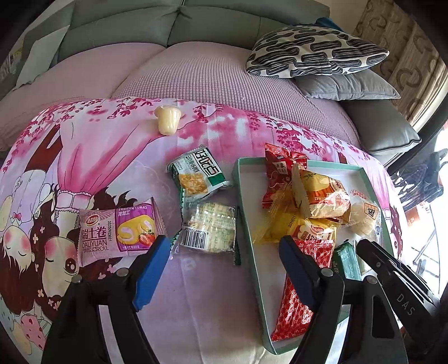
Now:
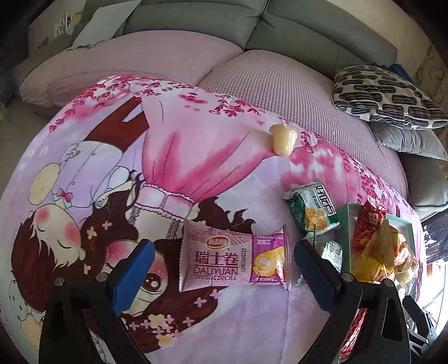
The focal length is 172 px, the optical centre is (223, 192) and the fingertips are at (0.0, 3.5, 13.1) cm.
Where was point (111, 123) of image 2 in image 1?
[40, 152]
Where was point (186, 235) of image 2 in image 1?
[80, 221]
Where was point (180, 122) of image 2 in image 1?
[84, 135]
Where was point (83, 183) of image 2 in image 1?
[25, 203]
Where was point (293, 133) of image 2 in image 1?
[174, 111]
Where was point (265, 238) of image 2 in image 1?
[126, 210]
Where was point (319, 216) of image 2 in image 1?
[196, 179]
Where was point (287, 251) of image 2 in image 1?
[157, 219]
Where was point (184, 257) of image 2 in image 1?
[79, 238]
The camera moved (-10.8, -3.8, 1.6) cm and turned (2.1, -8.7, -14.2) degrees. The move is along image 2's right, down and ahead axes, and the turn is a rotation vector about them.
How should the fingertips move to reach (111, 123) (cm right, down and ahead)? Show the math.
Same point in image 1: (40, 152)
Lens distortion: too large to triangulate
Estimated depth ≈ 19.4 cm
Right of the camera ≈ -16.0 cm
Down from the camera ≈ -10.0 cm
Offset = (right, down, depth) - fingertips = (-16.0, -10.0, 19.4) - (0.0, 3.5, 13.1) = (-16.0, -13.5, 6.3) cm
Between the fingers? no
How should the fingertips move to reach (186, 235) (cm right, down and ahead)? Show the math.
Same point in image 1: (80, 221)
Lens distortion: too large to triangulate
Estimated depth ≈ 14.6 cm
Right of the camera ≈ -3.3 cm
Down from the camera ≈ 3.7 cm
Offset = (right, down, depth) - fingertips = (-3.3, 3.7, 14.6) - (0.0, 3.5, 13.1) = (-3.3, 0.2, 1.5) cm
Between the fingers? maybe
